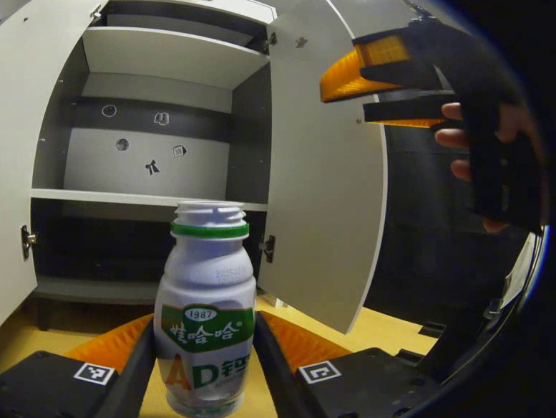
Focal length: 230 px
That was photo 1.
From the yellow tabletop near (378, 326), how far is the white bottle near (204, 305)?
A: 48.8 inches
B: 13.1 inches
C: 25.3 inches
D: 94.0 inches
C
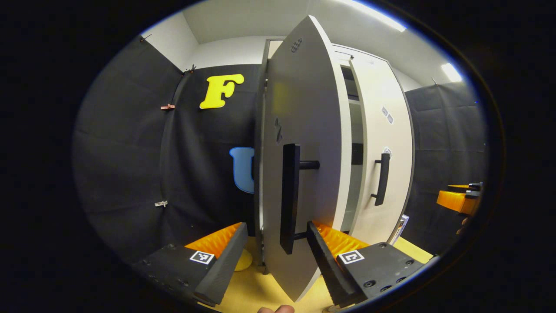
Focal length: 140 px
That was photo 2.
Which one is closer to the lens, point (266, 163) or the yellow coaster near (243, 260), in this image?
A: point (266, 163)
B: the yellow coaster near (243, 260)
A
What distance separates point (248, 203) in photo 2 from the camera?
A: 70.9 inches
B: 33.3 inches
B
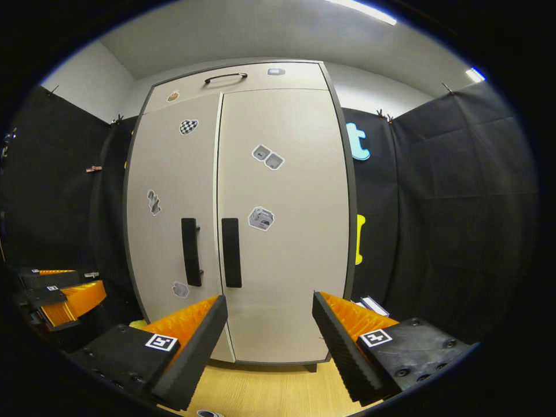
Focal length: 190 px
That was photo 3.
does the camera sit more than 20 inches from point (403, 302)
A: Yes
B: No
A
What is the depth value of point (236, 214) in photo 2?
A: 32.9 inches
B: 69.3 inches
A
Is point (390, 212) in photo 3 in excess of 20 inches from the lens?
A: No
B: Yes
B
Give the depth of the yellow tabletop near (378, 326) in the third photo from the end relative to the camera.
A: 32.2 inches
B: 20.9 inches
B
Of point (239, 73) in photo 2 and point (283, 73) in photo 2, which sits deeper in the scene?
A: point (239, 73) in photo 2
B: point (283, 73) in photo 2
A
